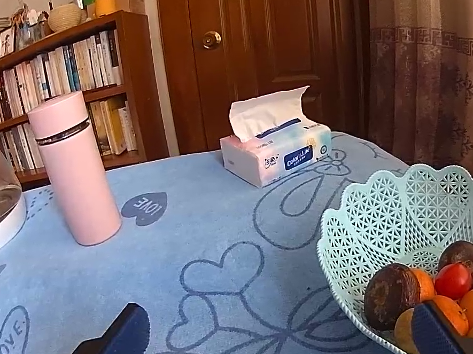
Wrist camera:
Input: How far away from the viewer does the tissue pack sit? Roughly is fine. Say it as you would aloud.
Output: Three hundred ninety-nine millimetres.
Input: Tell me the width of the tissue pack in the real world. Roughly is fine. Say it as you would aloud.
Output: One hundred forty-three millimetres.
Input: Which of these two is further from the camera: the pale pink cylindrical flask, the brownish round fruit near [391, 293]?
Output: The pale pink cylindrical flask.
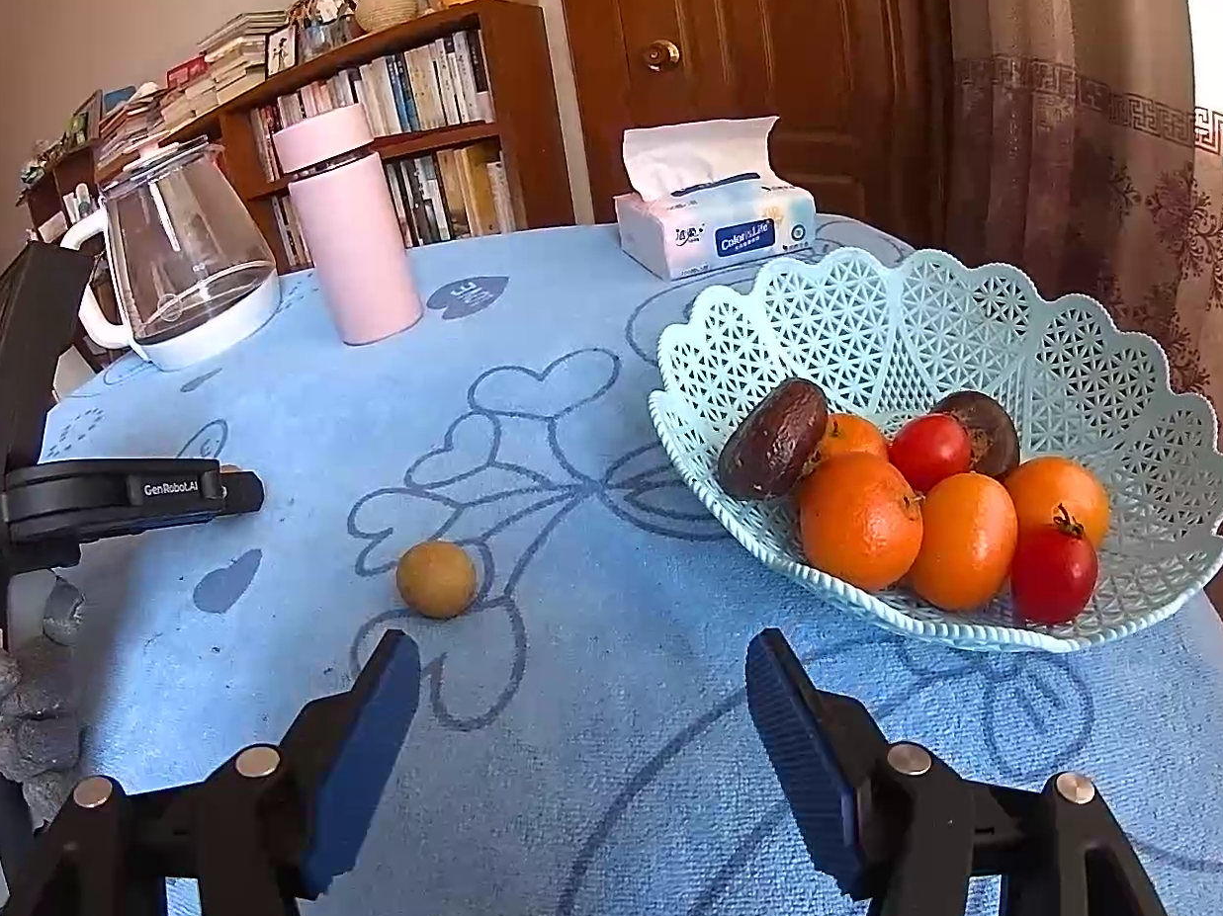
Input: How far away from the viewer does the cherry tomato near [927, 448] sit? Roughly is fine. Say it as you would aloud.
Output: One hundred sixty-nine millimetres.
Input: Which of these two is further from the camera: the mint lattice basket, the dark fruit near [762, 460]?
Output: The mint lattice basket.
